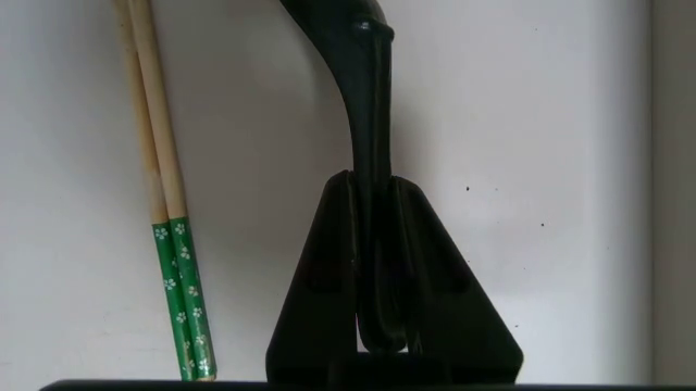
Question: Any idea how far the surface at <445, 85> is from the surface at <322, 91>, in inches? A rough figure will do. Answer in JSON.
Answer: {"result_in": 2}

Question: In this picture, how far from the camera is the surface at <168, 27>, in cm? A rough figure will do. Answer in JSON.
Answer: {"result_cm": 16}

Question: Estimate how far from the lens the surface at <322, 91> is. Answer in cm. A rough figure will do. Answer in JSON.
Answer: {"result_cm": 16}

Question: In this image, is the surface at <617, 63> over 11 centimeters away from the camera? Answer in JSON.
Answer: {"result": true}

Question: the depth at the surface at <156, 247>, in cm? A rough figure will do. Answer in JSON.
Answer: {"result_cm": 16}

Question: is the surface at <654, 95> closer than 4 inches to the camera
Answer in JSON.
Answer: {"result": false}

